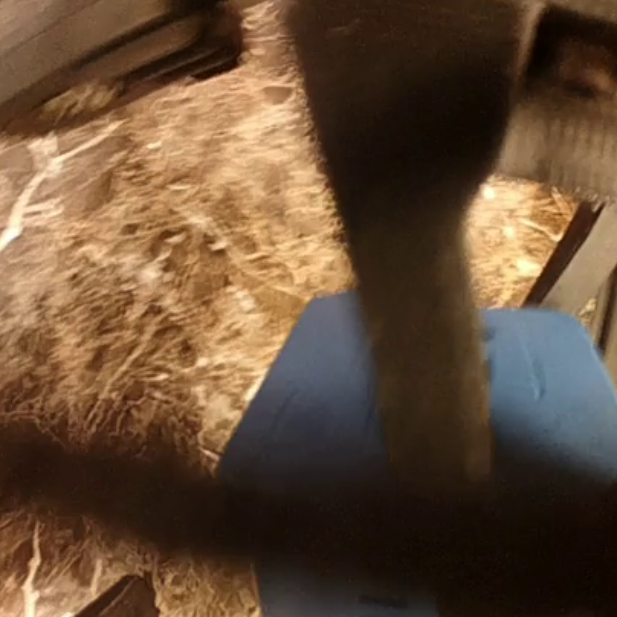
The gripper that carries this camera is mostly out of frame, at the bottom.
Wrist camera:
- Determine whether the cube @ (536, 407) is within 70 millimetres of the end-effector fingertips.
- yes
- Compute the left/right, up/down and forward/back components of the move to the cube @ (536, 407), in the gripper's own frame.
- 26 millimetres to the right, 41 millimetres up, 11 millimetres forward
